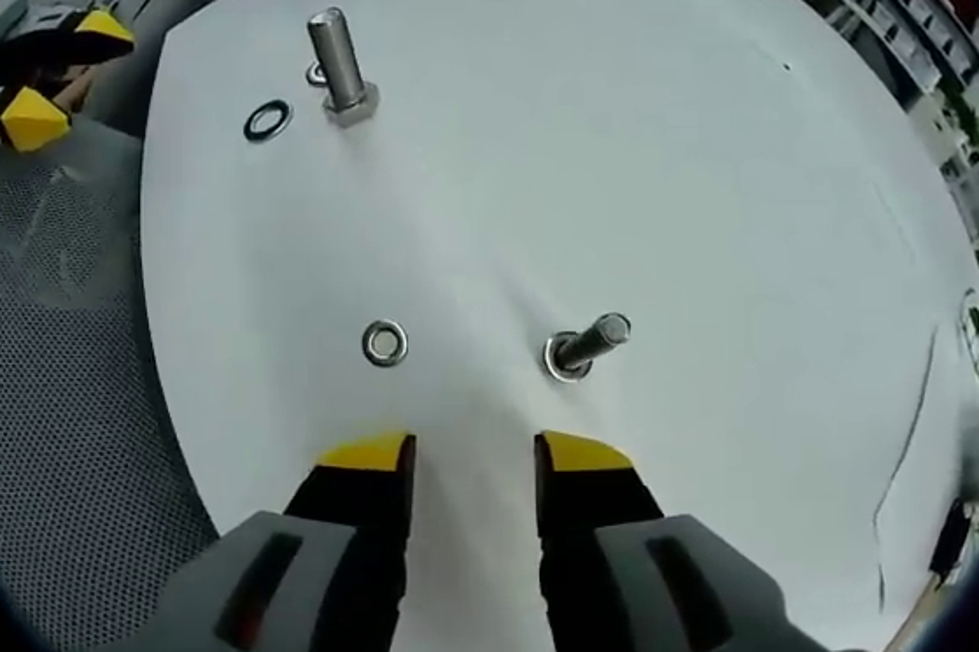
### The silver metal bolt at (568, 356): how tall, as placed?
5.9 cm.

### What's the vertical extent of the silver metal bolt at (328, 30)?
6.7 cm.

